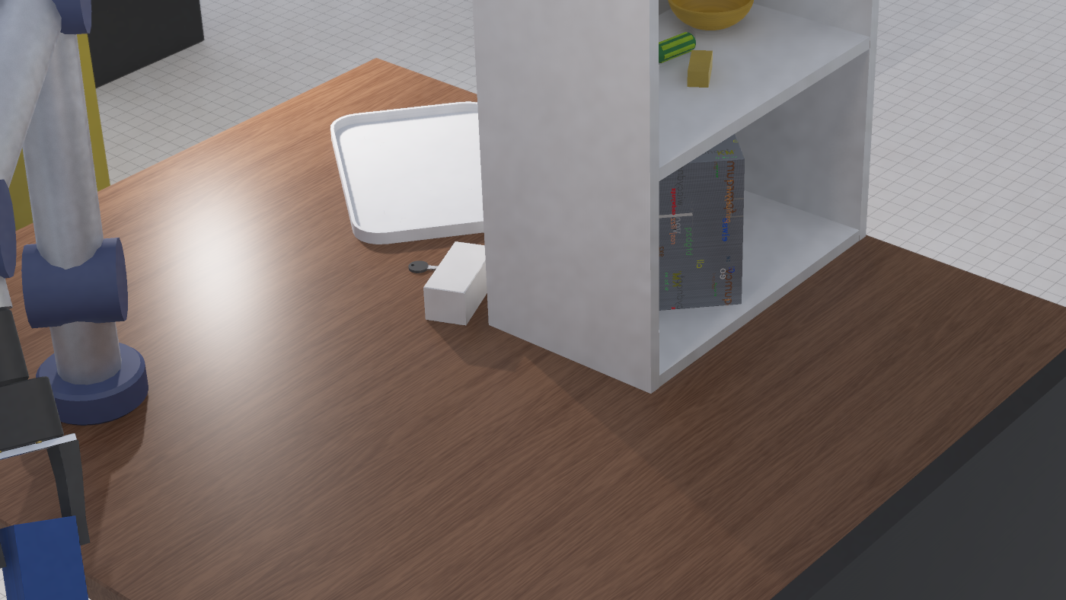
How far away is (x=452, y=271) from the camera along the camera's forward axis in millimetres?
2197

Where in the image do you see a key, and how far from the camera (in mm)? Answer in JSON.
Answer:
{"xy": [420, 266], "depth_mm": 2281}

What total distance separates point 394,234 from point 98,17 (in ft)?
6.63

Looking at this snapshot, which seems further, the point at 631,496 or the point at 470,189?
the point at 470,189

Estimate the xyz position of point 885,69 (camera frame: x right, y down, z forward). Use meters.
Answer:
(0.690, -0.451, 4.178)

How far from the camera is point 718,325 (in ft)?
7.03

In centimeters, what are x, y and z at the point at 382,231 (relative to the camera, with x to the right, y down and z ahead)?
(-16.4, -7.5, 232.6)

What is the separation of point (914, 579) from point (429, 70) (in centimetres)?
280.2

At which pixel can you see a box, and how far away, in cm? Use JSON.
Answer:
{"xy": [457, 285], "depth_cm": 217.4}

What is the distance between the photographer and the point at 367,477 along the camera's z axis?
1.96 m

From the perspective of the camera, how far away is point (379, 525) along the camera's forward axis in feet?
6.23

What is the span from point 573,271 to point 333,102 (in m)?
0.68

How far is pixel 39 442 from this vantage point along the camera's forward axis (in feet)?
5.56

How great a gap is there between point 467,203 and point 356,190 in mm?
133

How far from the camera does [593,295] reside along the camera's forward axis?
2.06 meters

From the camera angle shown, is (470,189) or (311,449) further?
(470,189)

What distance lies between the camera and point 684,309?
217.0 cm

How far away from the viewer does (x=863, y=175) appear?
2.26m

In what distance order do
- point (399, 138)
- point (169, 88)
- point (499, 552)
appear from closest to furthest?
point (499, 552) → point (399, 138) → point (169, 88)
